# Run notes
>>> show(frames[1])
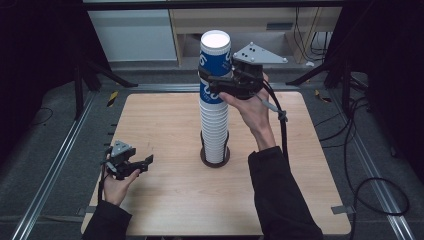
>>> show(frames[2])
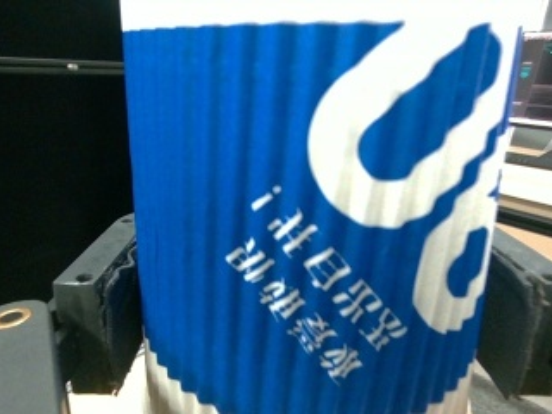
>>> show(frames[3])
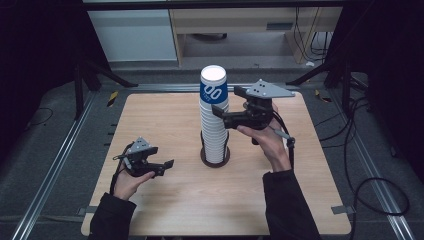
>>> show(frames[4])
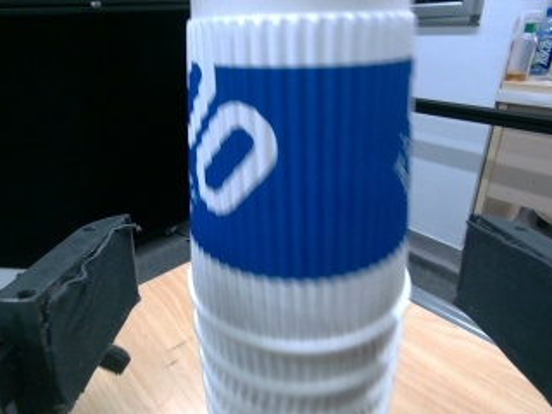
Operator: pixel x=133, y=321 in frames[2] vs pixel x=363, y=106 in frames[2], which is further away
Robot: pixel x=133, y=321 in frames[2]
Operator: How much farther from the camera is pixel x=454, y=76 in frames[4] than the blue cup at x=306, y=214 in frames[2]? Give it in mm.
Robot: 1268 mm
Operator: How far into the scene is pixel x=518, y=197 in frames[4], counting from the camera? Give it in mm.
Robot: ~1336 mm
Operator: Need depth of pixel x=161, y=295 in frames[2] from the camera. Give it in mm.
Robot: ~62 mm
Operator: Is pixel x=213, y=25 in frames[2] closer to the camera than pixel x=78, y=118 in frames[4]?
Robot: yes
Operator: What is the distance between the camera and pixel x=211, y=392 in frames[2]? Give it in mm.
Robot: ~61 mm
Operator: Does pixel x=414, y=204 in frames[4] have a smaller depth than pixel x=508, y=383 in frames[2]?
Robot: no
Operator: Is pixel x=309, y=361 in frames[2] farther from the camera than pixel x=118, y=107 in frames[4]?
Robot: no
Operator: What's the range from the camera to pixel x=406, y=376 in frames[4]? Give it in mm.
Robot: ~415 mm
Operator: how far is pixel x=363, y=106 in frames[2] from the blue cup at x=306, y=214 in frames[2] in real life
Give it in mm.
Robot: ~15 mm
